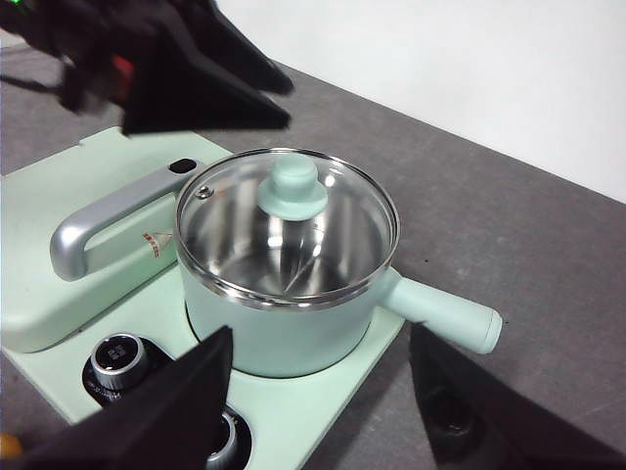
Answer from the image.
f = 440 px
* **distance, fingertips to the lid located at (316, 203):** 0.181 meters
